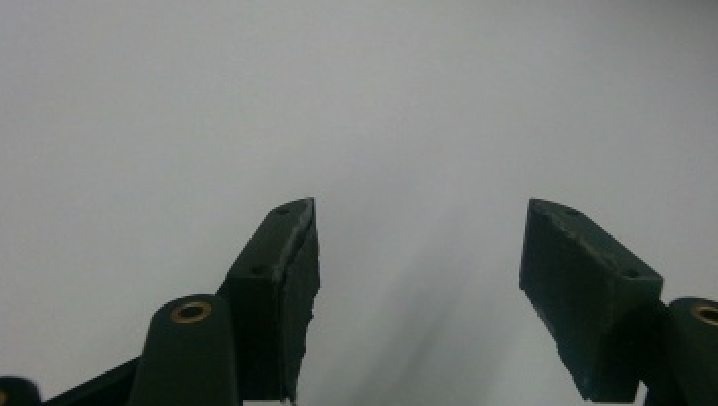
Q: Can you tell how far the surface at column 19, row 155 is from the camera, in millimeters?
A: Approximately 215 millimeters.
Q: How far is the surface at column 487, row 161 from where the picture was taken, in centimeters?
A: Estimated at 21.2 centimeters.
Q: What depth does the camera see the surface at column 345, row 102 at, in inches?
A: 9.2 inches, roughly.
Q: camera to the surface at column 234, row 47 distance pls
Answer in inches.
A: The depth is 10.2 inches.
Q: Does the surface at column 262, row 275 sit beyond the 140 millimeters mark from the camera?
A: no
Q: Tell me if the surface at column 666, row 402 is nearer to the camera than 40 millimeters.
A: no
